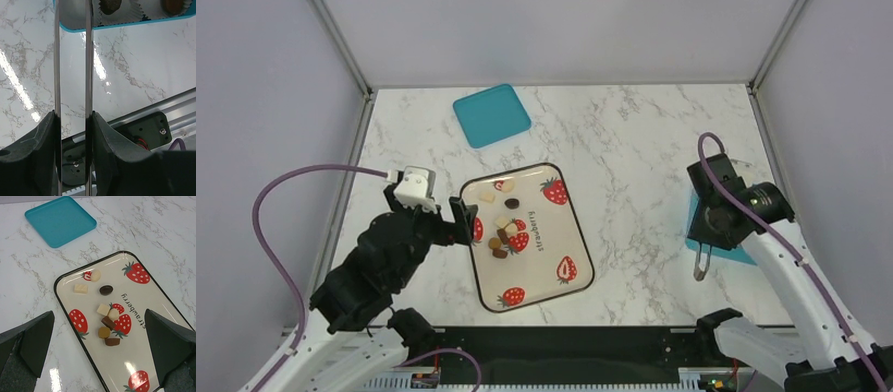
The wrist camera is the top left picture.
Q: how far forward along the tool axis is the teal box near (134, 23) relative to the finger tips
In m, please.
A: 0.130 metres
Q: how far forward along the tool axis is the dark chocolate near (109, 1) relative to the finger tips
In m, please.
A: 0.174 metres
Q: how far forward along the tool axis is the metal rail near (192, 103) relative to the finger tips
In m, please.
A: 0.118 metres
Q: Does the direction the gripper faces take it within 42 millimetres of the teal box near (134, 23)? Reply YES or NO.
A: NO
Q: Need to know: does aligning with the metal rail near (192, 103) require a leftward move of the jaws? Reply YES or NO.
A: NO
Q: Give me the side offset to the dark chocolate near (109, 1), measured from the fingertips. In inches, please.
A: 1.9 inches right
